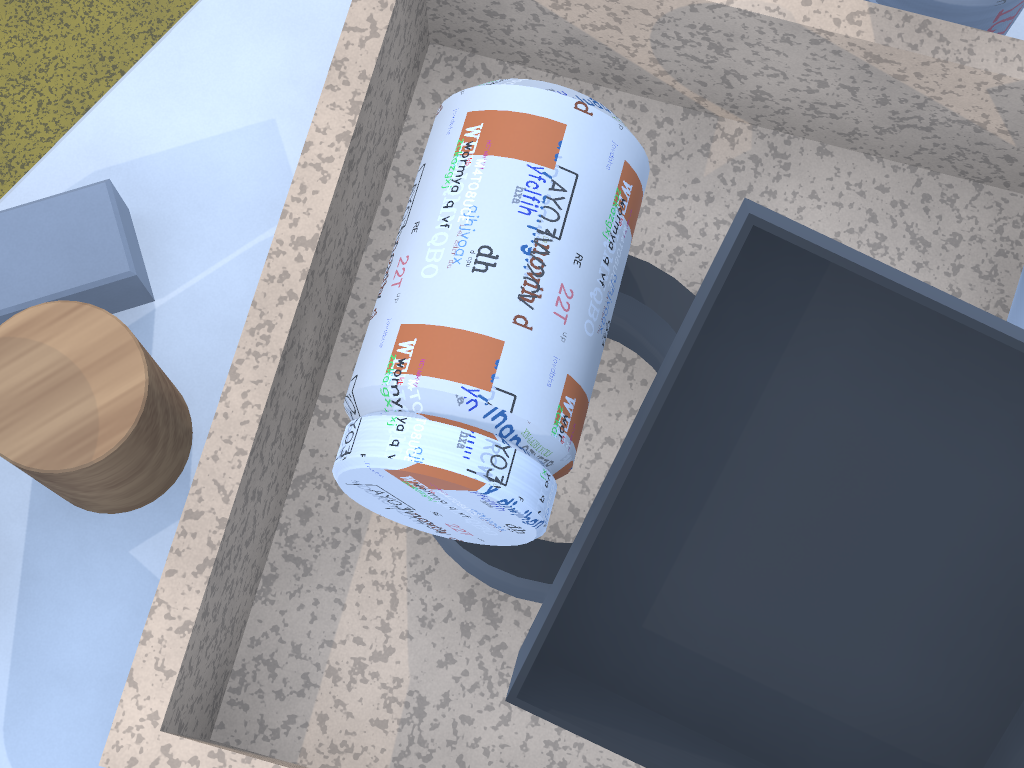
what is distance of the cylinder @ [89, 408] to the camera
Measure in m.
0.428 m.
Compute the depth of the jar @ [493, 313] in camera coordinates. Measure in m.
0.383 m.
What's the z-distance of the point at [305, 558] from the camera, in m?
0.482 m.
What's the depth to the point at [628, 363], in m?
0.498 m.
